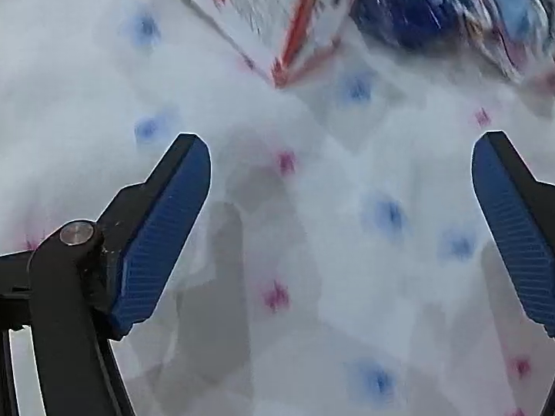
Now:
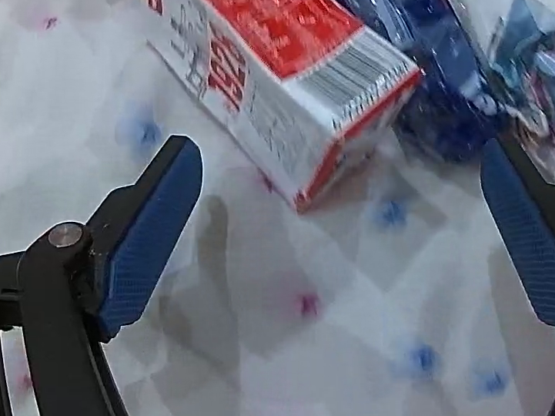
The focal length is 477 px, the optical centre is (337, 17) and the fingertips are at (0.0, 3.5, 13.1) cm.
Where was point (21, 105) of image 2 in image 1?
[33, 14]
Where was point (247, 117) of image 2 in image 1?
[231, 5]
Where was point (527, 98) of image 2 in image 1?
out of view
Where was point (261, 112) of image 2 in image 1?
out of view
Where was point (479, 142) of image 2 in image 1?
[430, 32]
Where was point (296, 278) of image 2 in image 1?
[274, 141]
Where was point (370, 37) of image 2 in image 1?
out of view
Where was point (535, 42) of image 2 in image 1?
out of view
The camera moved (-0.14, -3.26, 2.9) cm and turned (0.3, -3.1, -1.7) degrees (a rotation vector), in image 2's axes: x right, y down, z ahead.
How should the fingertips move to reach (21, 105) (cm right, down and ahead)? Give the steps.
In image 1: (33, 14)
Lens distortion: too large to triangulate
Estimated depth: about 12.7 cm
Right of the camera: about -10.2 cm
Down from the camera: about 2.9 cm
From the fingertips = (right, down, depth) - fingertips = (-10.2, 2.9, 12.7) - (0.0, 3.5, 13.1) = (-10.2, -0.6, -0.4) cm
Between the fingers? no
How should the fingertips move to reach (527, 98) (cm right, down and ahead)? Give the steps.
In image 1: out of view, so can't triangulate
Estimated depth: about 14.7 cm
Right of the camera: about 6.3 cm
Down from the camera: about 2.7 cm
From the fingertips = (right, down, depth) - fingertips = (6.3, 2.7, 14.7) - (0.0, 3.5, 13.1) = (6.3, -0.8, 1.6) cm
Between the fingers? no
